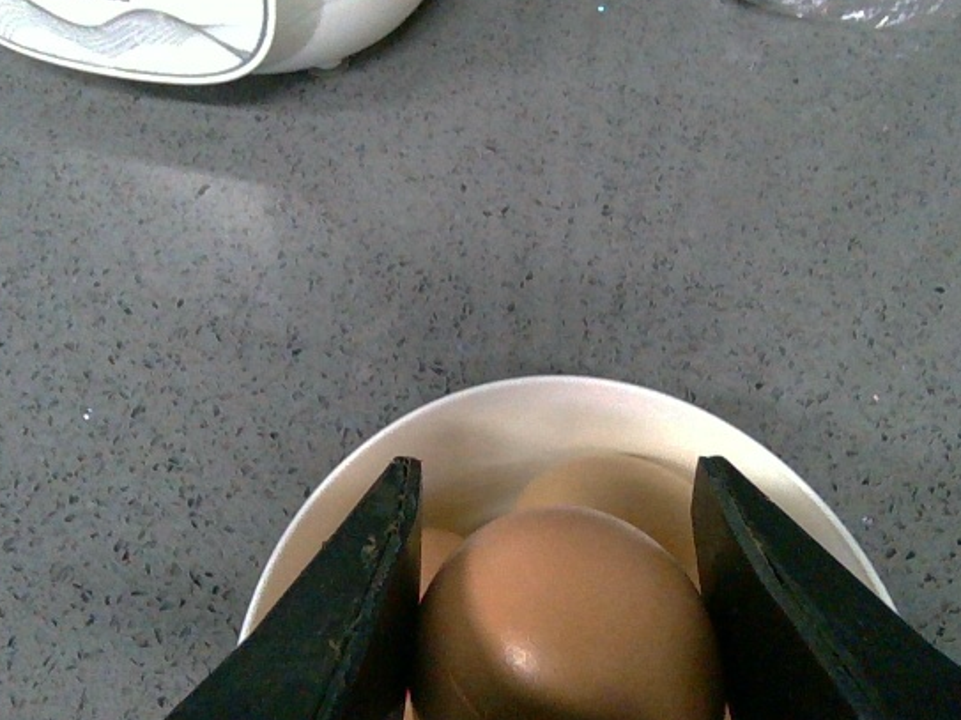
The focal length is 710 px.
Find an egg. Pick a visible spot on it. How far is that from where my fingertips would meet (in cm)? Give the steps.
Where the fingertips would meet: pixel (540, 481), depth ~ 10.0 cm
Egg: pixel (567, 628), depth ~ 7.9 cm
Forward = object depth - fingertip depth = 7.9 - 10.0 = -2.1 cm
Right of the fingertips ~ 0.1 cm
Down from the fingertips ~ 1.2 cm
Straight-line distance = sqrt(forward**2 + right**2 + down**2) = sqrt((-2.1)**2 + 0.1**2 + 1.2**2) = 2.4 cm
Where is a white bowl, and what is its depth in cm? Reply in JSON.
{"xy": [489, 437], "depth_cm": 15.0}
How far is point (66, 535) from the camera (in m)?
0.18
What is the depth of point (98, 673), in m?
0.16
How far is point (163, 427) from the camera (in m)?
0.20
